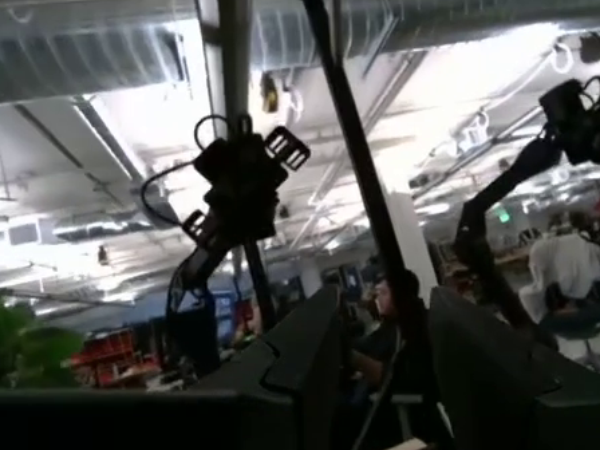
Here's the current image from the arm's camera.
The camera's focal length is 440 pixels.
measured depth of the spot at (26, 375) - 35.6 cm
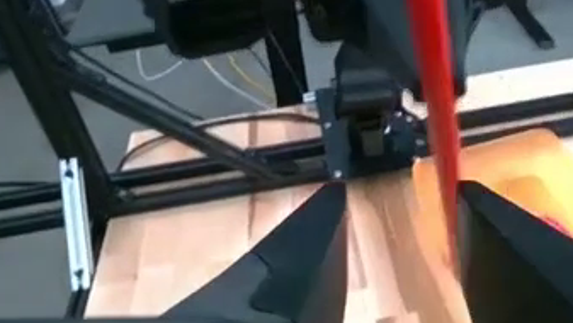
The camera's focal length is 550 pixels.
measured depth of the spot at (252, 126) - 89.3 cm
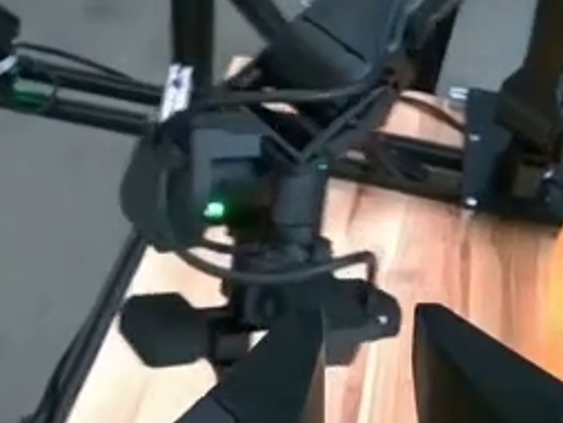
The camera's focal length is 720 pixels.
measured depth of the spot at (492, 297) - 71.3 cm
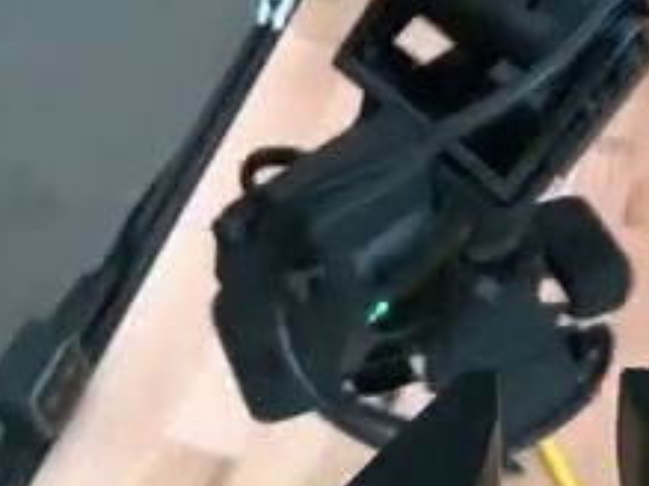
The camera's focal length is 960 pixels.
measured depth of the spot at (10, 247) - 160.1 cm
